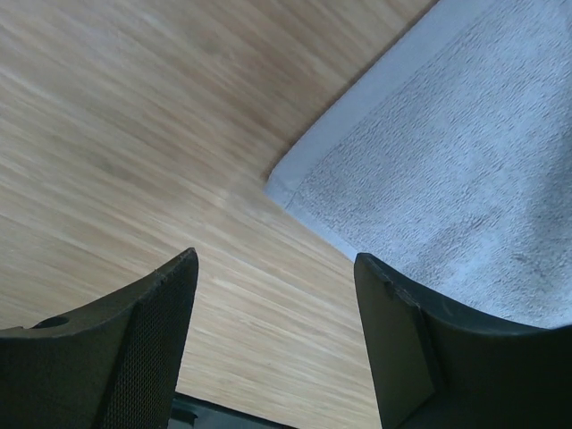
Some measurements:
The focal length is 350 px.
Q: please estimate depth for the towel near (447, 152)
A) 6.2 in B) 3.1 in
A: A
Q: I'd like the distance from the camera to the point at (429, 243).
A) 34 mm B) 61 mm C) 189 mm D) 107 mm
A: C
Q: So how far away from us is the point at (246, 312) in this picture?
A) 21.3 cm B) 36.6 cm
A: A
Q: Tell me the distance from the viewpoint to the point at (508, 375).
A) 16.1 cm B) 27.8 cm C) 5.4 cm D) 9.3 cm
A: C
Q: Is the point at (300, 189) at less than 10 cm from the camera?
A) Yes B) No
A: B
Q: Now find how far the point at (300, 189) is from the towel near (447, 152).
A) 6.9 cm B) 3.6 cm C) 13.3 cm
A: A
